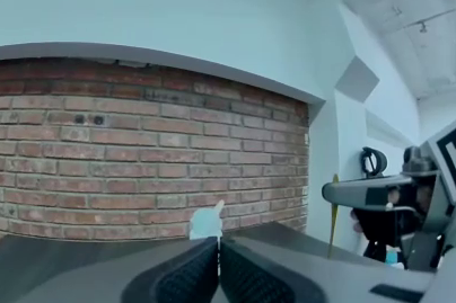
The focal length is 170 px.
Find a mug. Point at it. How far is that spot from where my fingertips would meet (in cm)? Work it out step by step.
Where the fingertips would meet: pixel (231, 231), depth ~ 11.0 cm
Mug: pixel (204, 224), depth ~ 39.5 cm
Ahead = object depth - fingertip depth = 39.5 - 11.0 = 28.5 cm
Right of the fingertips ~ -4.5 cm
Down from the fingertips ~ 12.0 cm
Total distance = sqrt(ahead**2 + right**2 + down**2) = sqrt(28.5**2 + (-4.5)**2 + 12.0**2) = 31.2 cm
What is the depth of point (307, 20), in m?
0.841
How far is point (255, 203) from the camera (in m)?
0.772
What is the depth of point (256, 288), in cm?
6.7
